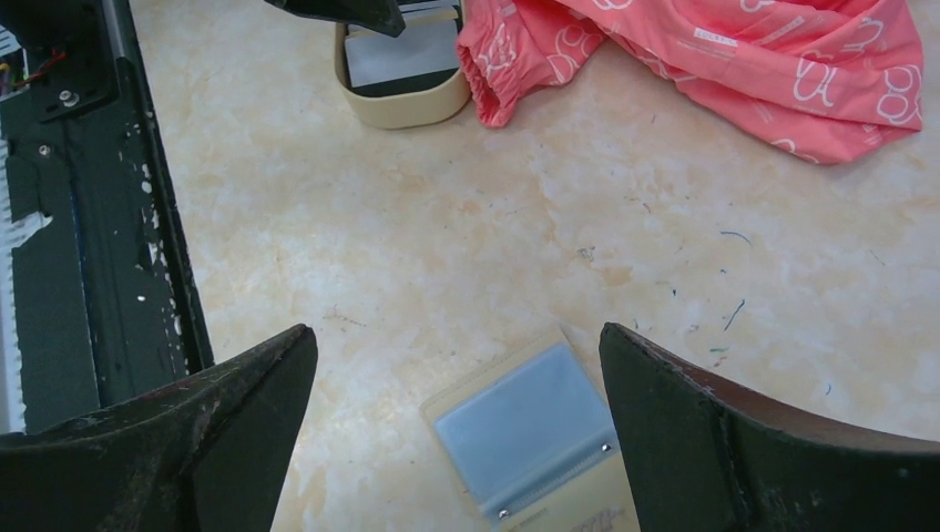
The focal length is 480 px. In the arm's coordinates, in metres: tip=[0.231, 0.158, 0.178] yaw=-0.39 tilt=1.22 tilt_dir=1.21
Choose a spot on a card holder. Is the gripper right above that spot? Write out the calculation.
Card holder: at (533, 426)
Where the gripper would land: (483, 388)
Gap right in the image ≈ 0.031 m
Gap up in the image ≈ -0.022 m
Image right, in the arm's axes = (cos(yaw), sin(yaw)) = (cos(-0.39), sin(-0.39)) = (0.925, -0.380)
Image up, in the arm's axes = (-sin(yaw), cos(yaw)) = (0.380, 0.925)
Move = gap right * image right + gap up * image up = 0.031 * (0.925, -0.380) + (-0.022) * (0.380, 0.925) = (0.020, -0.032) m
New position = tip + move = (0.231, 0.158) + (0.020, -0.032) = (0.251, 0.126) m
Length of the move = sqrt(0.020^2 + (-0.032)^2) = 0.038 m
Lined up (within 0.02 m)? 0.038 >= 0.02, so no
